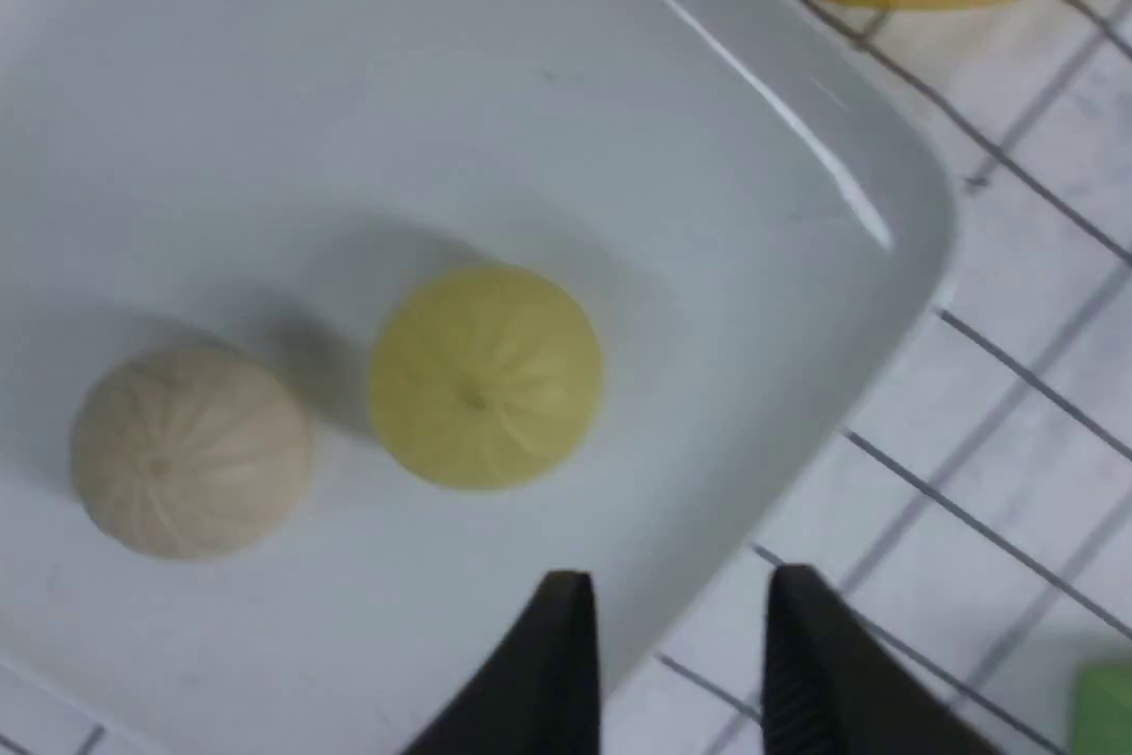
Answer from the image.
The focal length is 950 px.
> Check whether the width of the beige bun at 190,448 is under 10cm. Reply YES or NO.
YES
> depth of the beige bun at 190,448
20.9cm
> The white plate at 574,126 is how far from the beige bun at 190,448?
11.7cm
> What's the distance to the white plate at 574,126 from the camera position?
23.7cm
